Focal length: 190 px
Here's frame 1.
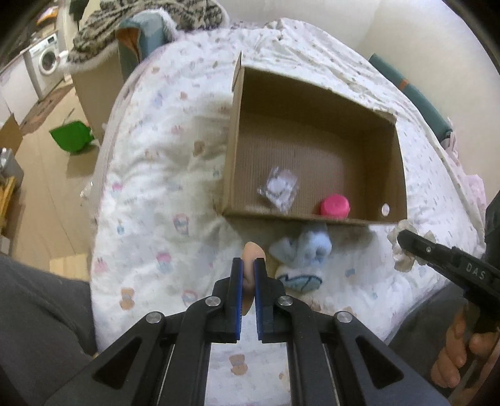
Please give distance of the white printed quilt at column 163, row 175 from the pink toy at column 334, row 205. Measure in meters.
0.269 metres
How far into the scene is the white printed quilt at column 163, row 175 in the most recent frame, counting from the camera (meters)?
0.267 metres
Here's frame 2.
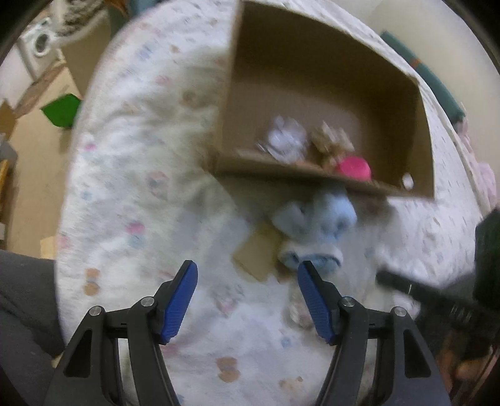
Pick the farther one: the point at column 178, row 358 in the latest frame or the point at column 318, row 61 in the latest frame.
the point at column 318, row 61 in the latest frame
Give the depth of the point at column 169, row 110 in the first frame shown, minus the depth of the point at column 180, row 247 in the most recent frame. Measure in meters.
0.143 metres
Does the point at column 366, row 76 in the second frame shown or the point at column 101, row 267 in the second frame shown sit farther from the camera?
the point at column 366, row 76 in the second frame shown
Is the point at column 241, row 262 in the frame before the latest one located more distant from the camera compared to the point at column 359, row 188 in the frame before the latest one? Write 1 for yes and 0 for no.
0
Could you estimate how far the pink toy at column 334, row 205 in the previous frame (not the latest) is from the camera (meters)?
0.281 metres
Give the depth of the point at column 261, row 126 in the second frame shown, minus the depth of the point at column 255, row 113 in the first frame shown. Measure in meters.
-0.081 metres
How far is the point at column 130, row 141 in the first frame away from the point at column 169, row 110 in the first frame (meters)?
0.103 metres
